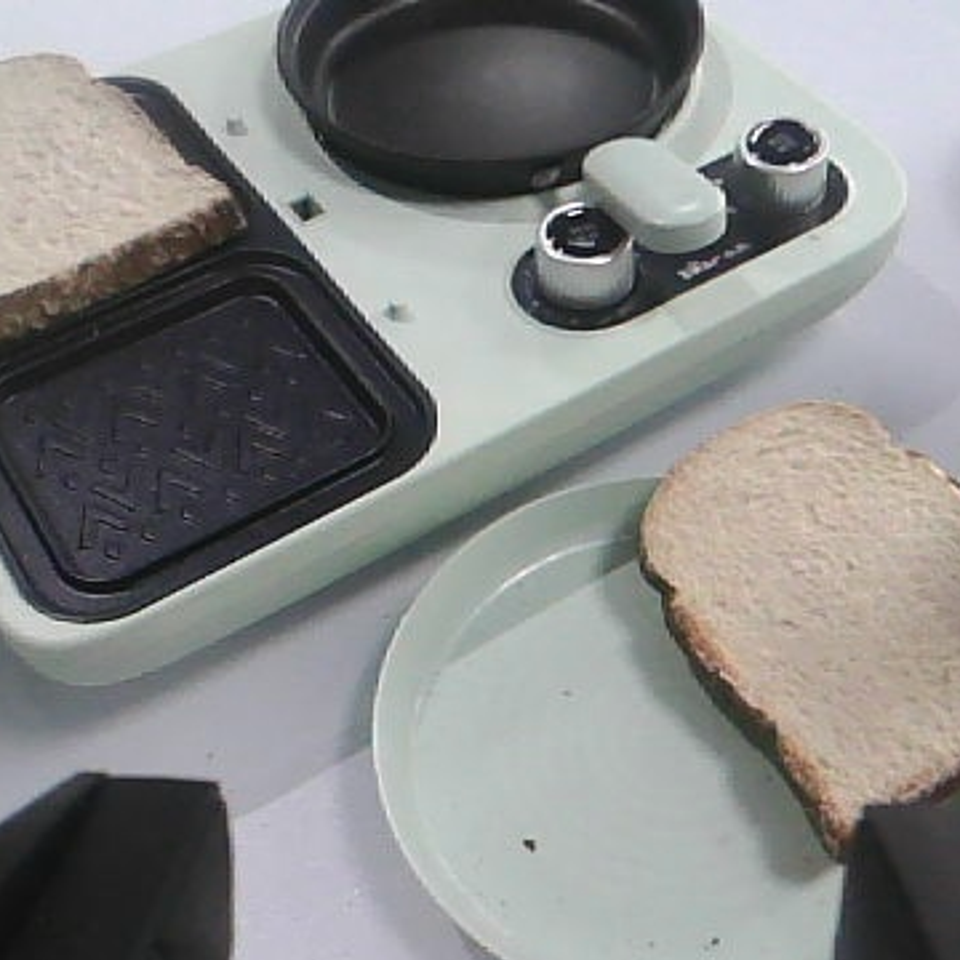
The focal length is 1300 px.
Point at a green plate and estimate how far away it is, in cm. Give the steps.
Location: (580, 806)
Edge pixels: (416, 872), (726, 723)
Size in pixels = √((726 − 416)² + (872 − 723)²) = 344 px
Physical size ≈ 10.9 cm
Distance from the camera = focal length × physical size / size in pixels = 1300 × 10.9 / 344 = 41.2 cm
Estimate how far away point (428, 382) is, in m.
0.43
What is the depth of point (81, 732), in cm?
42.1
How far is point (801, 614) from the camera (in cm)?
40.4
